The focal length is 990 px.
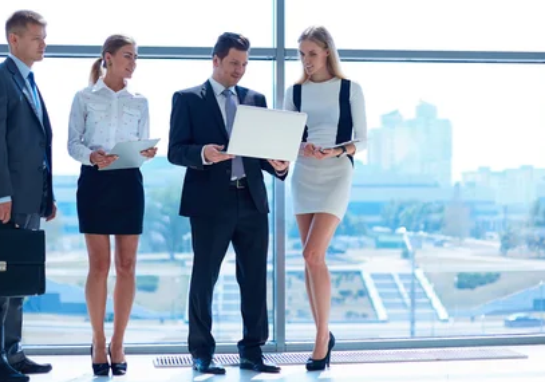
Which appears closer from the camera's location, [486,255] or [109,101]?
[109,101]

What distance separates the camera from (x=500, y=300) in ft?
16.7

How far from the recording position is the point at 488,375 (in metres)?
4.09

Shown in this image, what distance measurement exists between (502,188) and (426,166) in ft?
1.36

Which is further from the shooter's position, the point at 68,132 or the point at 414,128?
the point at 414,128

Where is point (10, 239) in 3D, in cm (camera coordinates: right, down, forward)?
(-103, 19, 393)

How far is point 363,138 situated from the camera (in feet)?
14.2

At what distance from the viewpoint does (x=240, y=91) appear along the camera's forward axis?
4.32 metres

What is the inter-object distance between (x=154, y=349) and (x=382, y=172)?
4.71ft

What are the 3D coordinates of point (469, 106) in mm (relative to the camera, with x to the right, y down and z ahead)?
(1016, -435, 5056)

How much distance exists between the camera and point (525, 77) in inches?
200

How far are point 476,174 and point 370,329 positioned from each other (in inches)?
37.7

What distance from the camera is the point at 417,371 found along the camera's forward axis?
13.9 ft

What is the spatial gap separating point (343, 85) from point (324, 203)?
1.74ft

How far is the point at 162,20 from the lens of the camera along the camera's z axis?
4.83m

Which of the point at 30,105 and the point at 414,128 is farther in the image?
the point at 414,128

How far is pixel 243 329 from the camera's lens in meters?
4.57

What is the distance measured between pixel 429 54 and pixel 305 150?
1092 millimetres

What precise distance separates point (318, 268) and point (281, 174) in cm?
44

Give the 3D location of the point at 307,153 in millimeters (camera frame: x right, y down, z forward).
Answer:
(148, -160, 4198)

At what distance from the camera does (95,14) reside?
4813mm
